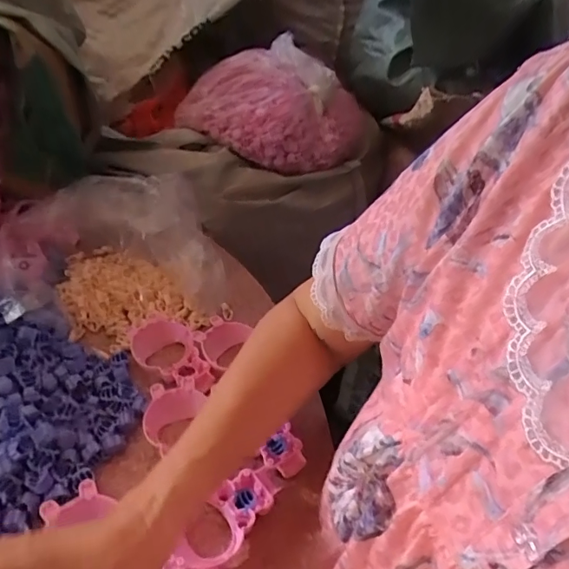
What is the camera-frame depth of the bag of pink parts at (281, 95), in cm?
81.4
